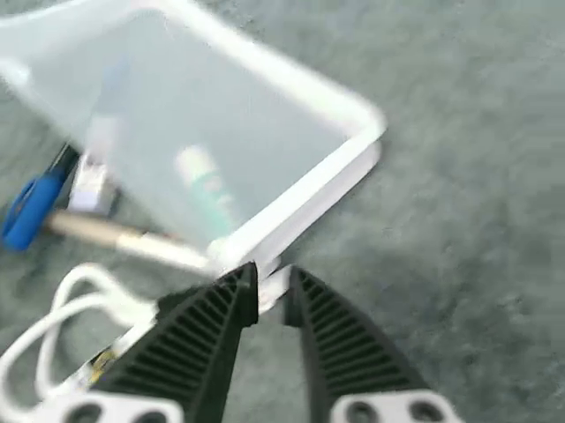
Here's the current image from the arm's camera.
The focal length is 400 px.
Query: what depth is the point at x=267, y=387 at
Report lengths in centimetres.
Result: Around 18.7 centimetres.
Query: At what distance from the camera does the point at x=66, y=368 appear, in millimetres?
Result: Its depth is about 199 millimetres.
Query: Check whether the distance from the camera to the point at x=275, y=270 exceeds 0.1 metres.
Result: yes
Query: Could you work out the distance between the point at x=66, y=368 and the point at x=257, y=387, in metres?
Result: About 0.097 metres apart.
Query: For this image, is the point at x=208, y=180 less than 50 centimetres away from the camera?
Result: yes
